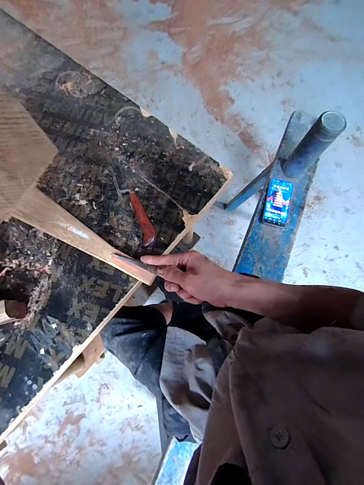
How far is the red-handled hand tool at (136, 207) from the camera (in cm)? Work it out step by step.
Opposite edges: (111, 167), (150, 247)
Actual size across the line of sight ≈ 19.0 cm
Size in pixels = √((150 − 111)² + (247 − 167)²) = 89 px
Focal length ≈ 220 px
Depth = focal length × actual size ÷ size in pixels = 220 × 19.0 ÷ 89 = 47.0 cm
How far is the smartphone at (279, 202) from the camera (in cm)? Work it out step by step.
Opposite edges: (282, 180), (273, 225)
Actual size across the line of sight ≈ 15.6 cm
Size in pixels = √((282 − 273)² + (225 − 180)²) = 46 px
Depth = focal length × actual size ÷ size in pixels = 220 × 15.6 ÷ 46 = 74.6 cm
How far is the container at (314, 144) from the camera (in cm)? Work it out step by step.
Opposite edges: (341, 113), (284, 175)
Actual size across the line of sight ≈ 25.8 cm
Size in pixels = √((341 − 284)² + (175 − 113)²) = 84 px
Depth = focal length × actual size ÷ size in pixels = 220 × 25.8 ÷ 84 = 67.6 cm
